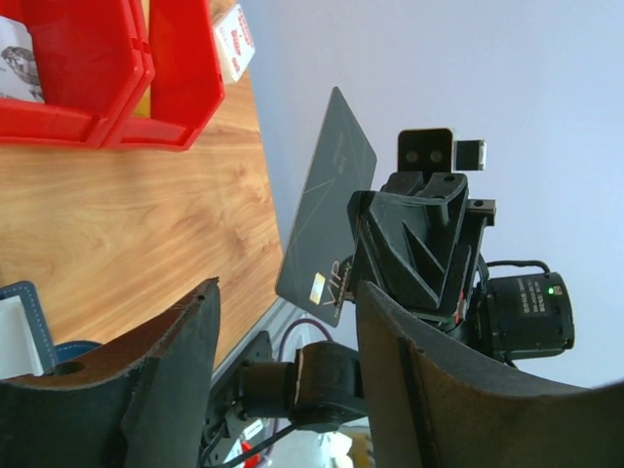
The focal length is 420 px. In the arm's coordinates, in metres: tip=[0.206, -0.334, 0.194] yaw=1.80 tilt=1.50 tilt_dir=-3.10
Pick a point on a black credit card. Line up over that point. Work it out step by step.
Black credit card: pixel (312, 278)
Where the gripper would land: (286, 287)
Offset right in the picture ≈ 0.011 m
Offset up in the picture ≈ 0.006 m
Picture right, in the arm's axes = (cos(yaw), sin(yaw)) = (cos(1.80), sin(1.80)) = (-0.227, 0.974)
Picture up, in the arm's axes = (-sin(yaw), cos(yaw)) = (-0.974, -0.227)
Move = offset right · picture right + offset up · picture up = 0.011 · (-0.227, 0.974) + 0.006 · (-0.974, -0.227) = (-0.008, 0.009) m
Target = tip + move = (0.206, -0.334) + (-0.008, 0.009) = (0.198, -0.325) m
Length of the move = √((-0.008)² + 0.009²) = 0.012 m
Already lined up (within 0.02 m)? 0.012 < 0.02, so yes
